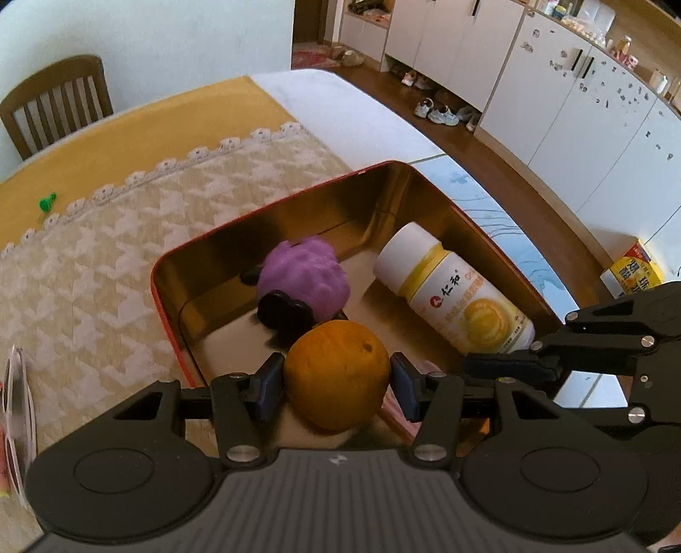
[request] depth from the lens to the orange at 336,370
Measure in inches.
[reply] 5.0
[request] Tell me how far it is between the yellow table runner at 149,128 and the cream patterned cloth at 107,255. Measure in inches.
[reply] 7.4
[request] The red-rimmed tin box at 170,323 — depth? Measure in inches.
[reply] 5.3
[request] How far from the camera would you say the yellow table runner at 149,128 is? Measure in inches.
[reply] 11.8
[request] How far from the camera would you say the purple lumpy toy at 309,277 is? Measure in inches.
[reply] 6.4
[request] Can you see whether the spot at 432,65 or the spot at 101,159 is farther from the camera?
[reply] spot at 432,65
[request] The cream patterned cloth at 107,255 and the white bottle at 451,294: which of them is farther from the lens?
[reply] cream patterned cloth
